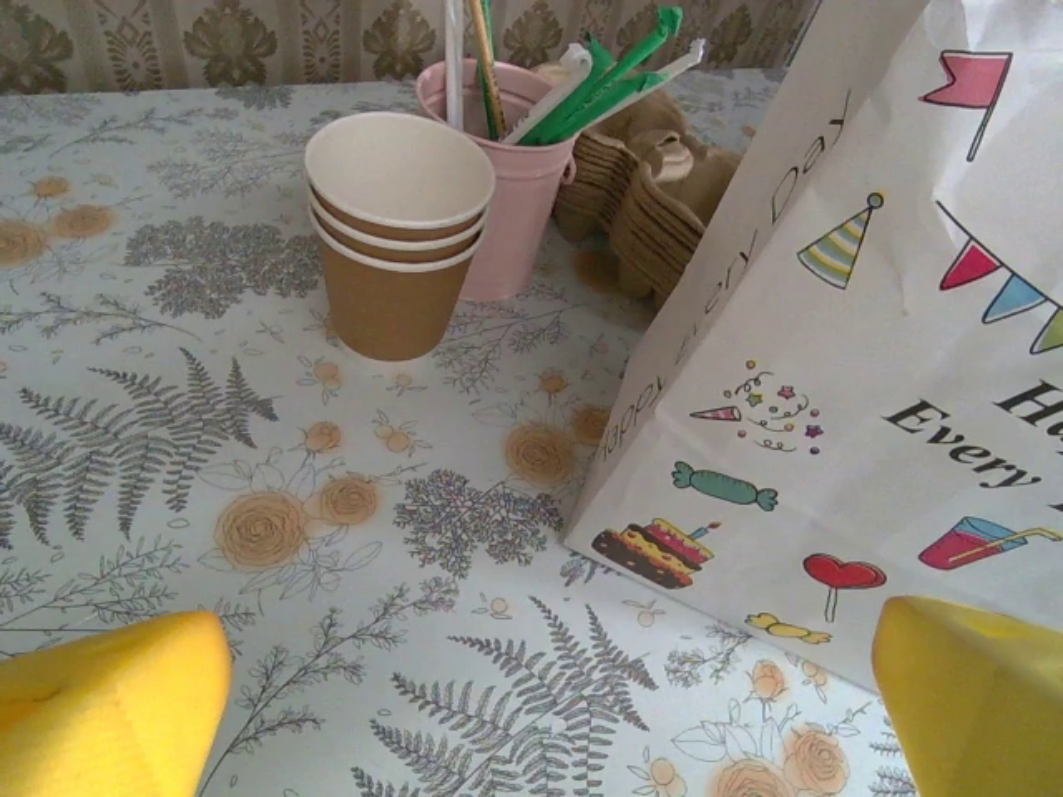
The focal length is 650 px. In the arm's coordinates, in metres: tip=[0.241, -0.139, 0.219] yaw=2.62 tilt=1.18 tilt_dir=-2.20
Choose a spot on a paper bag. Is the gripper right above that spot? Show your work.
Paper bag: pixel (831, 417)
Where the gripper would land: below the picture
Error right in the picture ≈ 0.107 m
Error up in the picture ≈ 0.095 m
Picture right, in the arm's axes = (cos(yaw), sin(yaw)) = (cos(2.62), sin(2.62)) = (-0.867, 0.498)
Picture up, in the arm's axes = (-sin(yaw), cos(yaw)) = (-0.498, -0.867)
Move = error right × picture right + error up × picture up = 0.107 × (-0.867, 0.498) + 0.095 × (-0.498, -0.867) = (-0.140, -0.029) m
New position = tip + move = (0.241, -0.139) + (-0.140, -0.029) = (0.101, -0.168) m
Length of the move = √((-0.140)² + (-0.029)²) = 0.143 m
Lined up (within 0.02 m)? 0.143 ≥ 0.02, so no
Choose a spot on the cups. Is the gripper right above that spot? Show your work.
Cups: pixel (391, 233)
Where the gripper would land: below the picture
Error right in the picture ≈ -0.046 m
Error up in the picture ≈ 0.204 m
Picture right, in the arm's axes = (cos(yaw), sin(yaw)) = (cos(2.62), sin(2.62)) = (-0.867, 0.498)
Picture up, in the arm's axes = (-sin(yaw), cos(yaw)) = (-0.498, -0.867)
Move = error right × picture right + error up × picture up = -0.046 × (-0.867, 0.498) + 0.204 × (-0.498, -0.867) = (-0.062, -0.200) m
New position = tip + move = (0.241, -0.139) + (-0.062, -0.200) = (0.179, -0.339) m
Length of the move = √((-0.062)² + (-0.200)²) = 0.209 m
Lined up (within 0.02 m)? 0.209 ≥ 0.02, so no
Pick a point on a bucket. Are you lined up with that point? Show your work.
Bucket: pixel (524, 200)
Where the gripper would land: below the picture
Error right in the picture ≈ 0.018 m
Error up in the picture ≈ 0.293 m
Picture right, in the arm's axes = (cos(yaw), sin(yaw)) = (cos(2.62), sin(2.62)) = (-0.867, 0.498)
Picture up, in the arm's axes = (-sin(yaw), cos(yaw)) = (-0.498, -0.867)
Move = error right × picture right + error up × picture up = 0.018 × (-0.867, 0.498) + 0.293 × (-0.498, -0.867) = (-0.162, -0.245) m
New position = tip + move = (0.241, -0.139) + (-0.162, -0.245) = (0.079, -0.384) m
Length of the move = √((-0.162)² + (-0.245)²) = 0.294 m
Lined up (within 0.02 m)? 0.294 ≥ 0.02, so no
